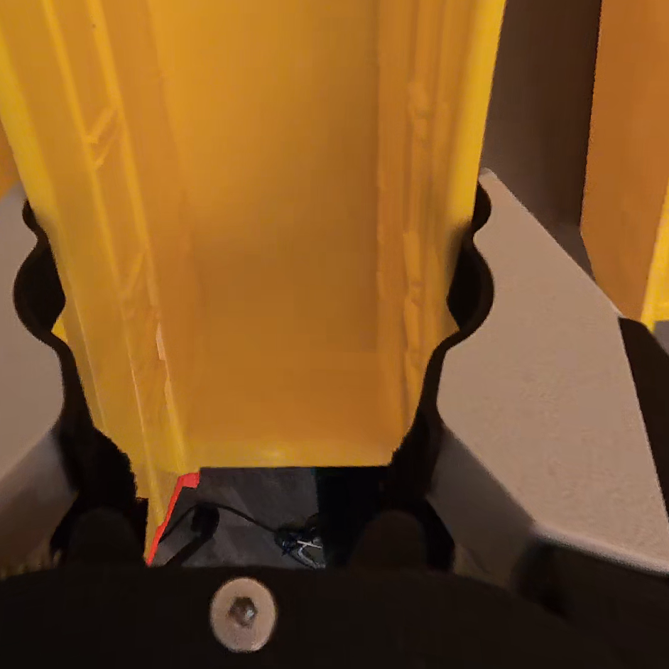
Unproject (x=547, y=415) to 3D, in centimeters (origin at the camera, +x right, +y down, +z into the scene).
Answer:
(2.6, 0.9, 7.9)

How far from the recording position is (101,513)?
0.064m

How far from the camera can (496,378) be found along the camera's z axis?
83 mm

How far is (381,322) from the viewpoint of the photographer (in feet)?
0.754

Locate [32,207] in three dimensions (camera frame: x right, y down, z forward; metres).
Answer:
(-0.062, -0.026, 0.107)

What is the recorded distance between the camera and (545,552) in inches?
2.70

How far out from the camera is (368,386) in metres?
0.244

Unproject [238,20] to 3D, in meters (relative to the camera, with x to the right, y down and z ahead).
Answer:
(-0.031, -0.104, 0.170)

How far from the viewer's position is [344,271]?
0.771 ft

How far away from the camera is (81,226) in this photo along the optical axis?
0.126 meters

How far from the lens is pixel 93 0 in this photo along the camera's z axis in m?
0.123

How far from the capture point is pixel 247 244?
230 millimetres

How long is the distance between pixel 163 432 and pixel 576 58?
220mm
